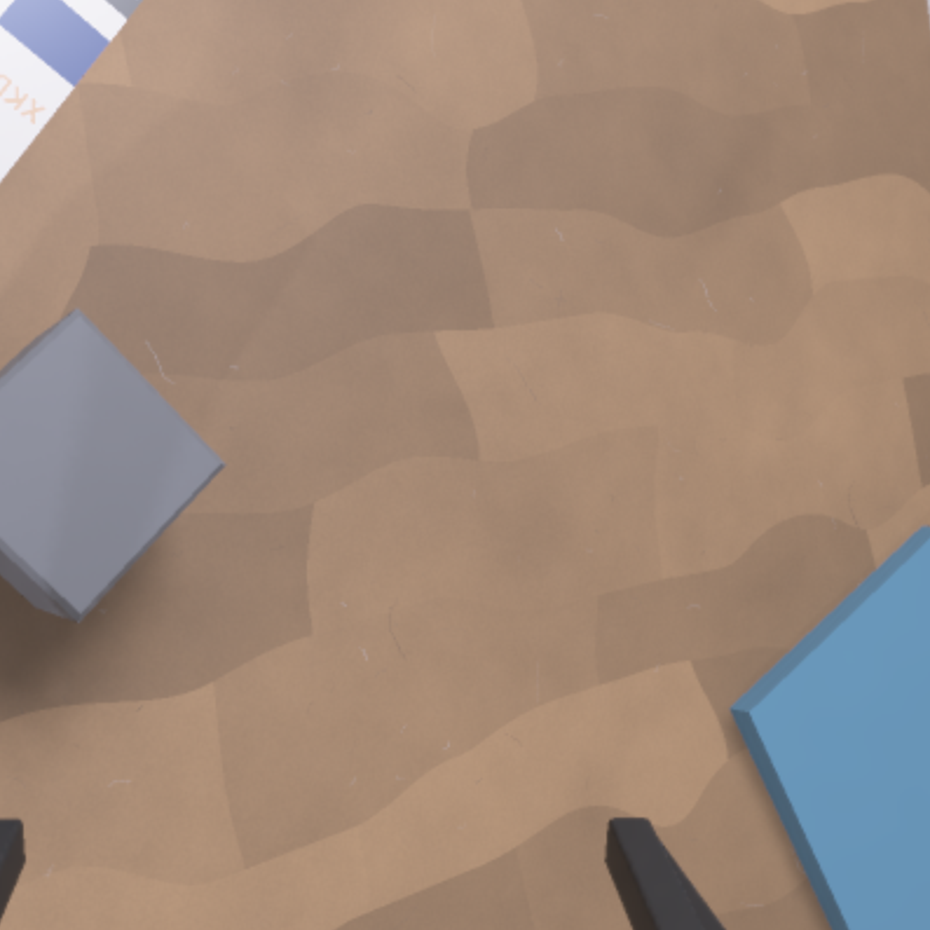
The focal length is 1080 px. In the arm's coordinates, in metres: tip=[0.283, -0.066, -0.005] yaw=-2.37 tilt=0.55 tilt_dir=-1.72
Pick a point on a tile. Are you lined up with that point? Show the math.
Tile: at (893, 755)
Where the gripper would land: (177, 755)
Gap right in the image ≈ 0.205 m
Gap up in the image ≈ -0.018 m
Image right, in the arm's axes = (cos(yaw), sin(yaw)) = (cos(-2.37), sin(-2.37)) = (-0.717, -0.697)
Image up, in the arm's axes = (-sin(yaw), cos(yaw)) = (0.697, -0.717)
Move = gap right × image right + gap up × image up = 0.205 × (-0.717, -0.697) + (-0.018) × (0.697, -0.717) = (-0.160, -0.130) m
Goal = tip + move = (0.283, -0.066) + (-0.160, -0.130) = (0.123, -0.196) m
Length of the move = √((-0.160)² + (-0.130)²) = 0.206 m
Lined up (within 0.02 m)? 0.206 ≥ 0.02, so no
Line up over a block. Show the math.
Block: at (62, 469)
Where the gripper would land: (177, 755)
Gap right in the image ≈ -0.032 m
Gap up in the image ≈ 0.053 m
Image right, in the arm's axes = (cos(yaw), sin(yaw)) = (cos(-2.37), sin(-2.37)) = (-0.717, -0.697)
Image up, in the arm's axes = (-sin(yaw), cos(yaw)) = (0.697, -0.717)
Move = gap right × image right + gap up × image up = -0.032 × (-0.717, -0.697) + 0.053 × (0.697, -0.717) = (0.060, -0.016) m
Goal = tip + move = (0.283, -0.066) + (0.060, -0.016) = (0.343, -0.082) m
Length of the move = √(0.060² + (-0.016)²) = 0.062 m
Lined up before the move (within 0.02 m)? 0.062 ≥ 0.02, so no
